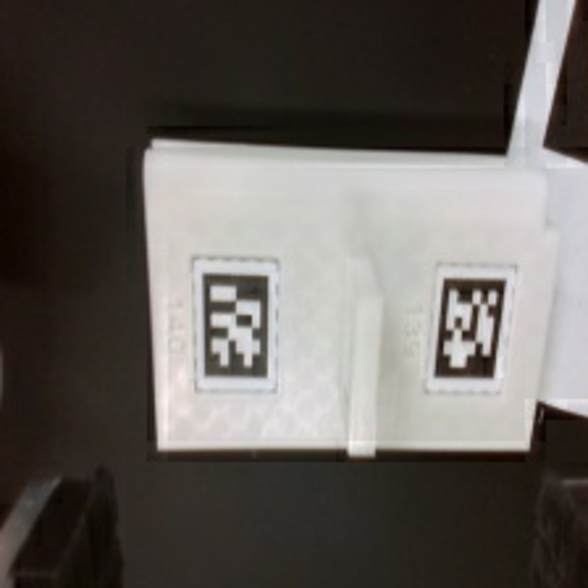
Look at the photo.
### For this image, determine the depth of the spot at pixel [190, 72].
4.9 inches.

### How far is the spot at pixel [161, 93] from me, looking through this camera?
4.9 inches.

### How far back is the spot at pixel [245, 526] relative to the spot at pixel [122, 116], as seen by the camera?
1.3 inches.

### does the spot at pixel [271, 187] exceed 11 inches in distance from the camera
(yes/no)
No.

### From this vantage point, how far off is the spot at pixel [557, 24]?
5.0 inches.

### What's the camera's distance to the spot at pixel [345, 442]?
5.4 inches.

